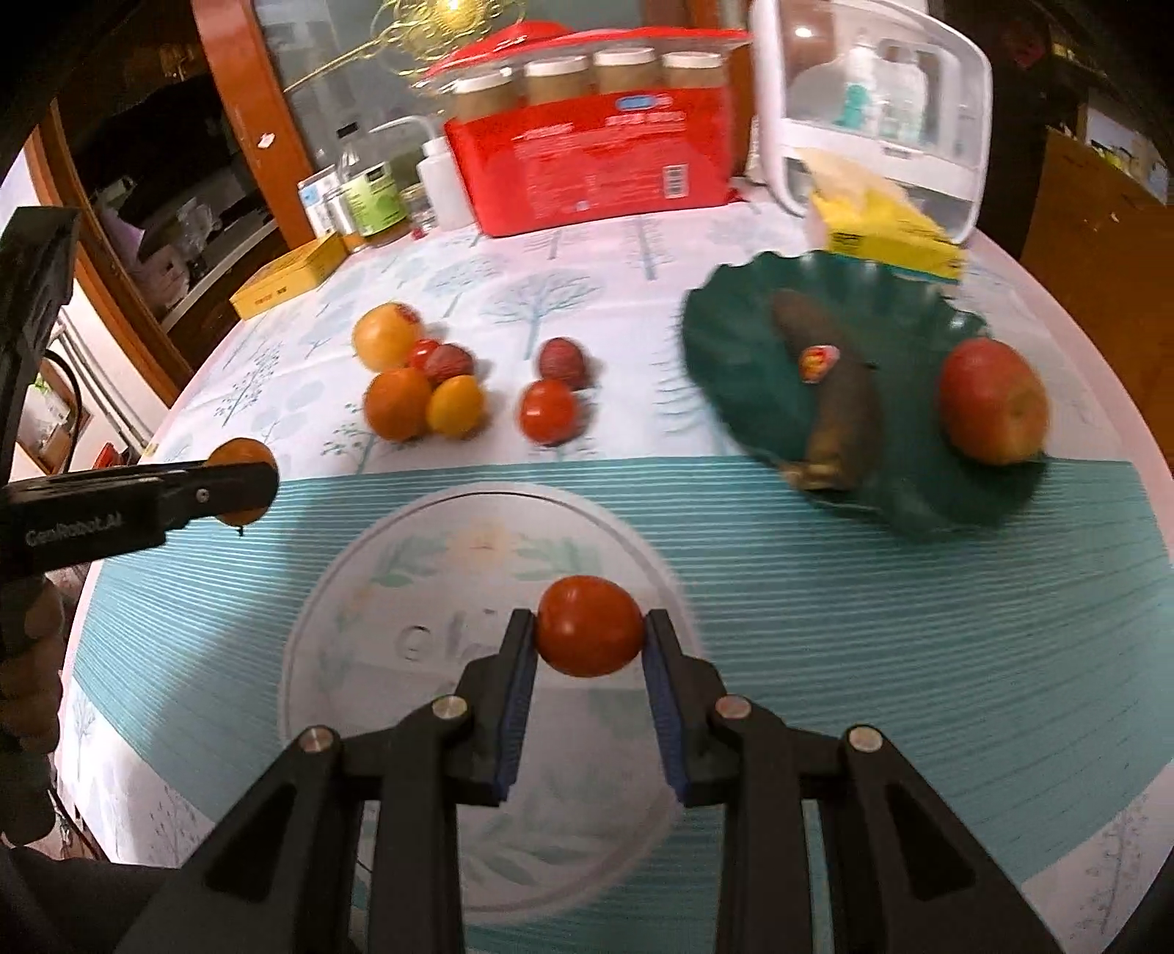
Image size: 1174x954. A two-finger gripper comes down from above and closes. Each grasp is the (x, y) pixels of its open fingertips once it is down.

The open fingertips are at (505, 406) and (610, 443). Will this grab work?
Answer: Yes

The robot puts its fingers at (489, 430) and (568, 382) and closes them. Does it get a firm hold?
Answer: No

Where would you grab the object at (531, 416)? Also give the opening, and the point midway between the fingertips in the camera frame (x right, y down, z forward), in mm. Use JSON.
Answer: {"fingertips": [[502, 441], [601, 409]], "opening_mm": 55, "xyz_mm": [-20, -42, 233]}

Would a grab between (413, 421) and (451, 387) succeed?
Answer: No

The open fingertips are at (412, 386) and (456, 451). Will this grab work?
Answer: Yes

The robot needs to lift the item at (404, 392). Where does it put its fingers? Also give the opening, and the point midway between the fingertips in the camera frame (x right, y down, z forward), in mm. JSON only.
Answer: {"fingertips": [[379, 453], [483, 360]], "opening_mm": 89, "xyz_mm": [-95, -62, 257]}

